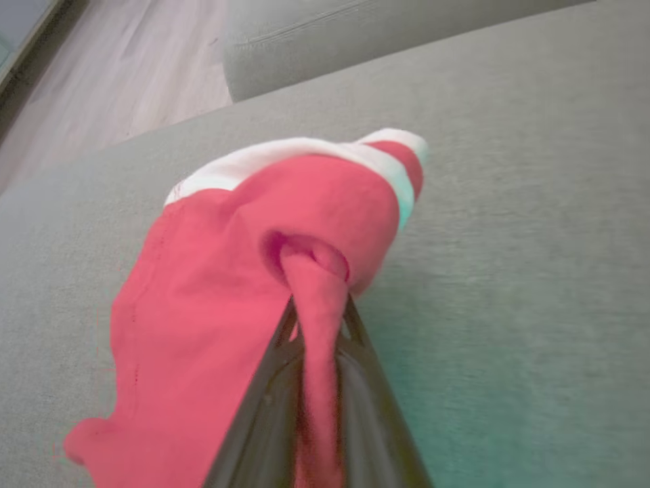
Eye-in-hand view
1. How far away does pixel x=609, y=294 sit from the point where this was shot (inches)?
5.3 inches from the camera.
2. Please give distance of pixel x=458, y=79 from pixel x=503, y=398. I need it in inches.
roughly 7.7 inches
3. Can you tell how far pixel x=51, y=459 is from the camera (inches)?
Pixel x=51, y=459 sits about 7.8 inches away.
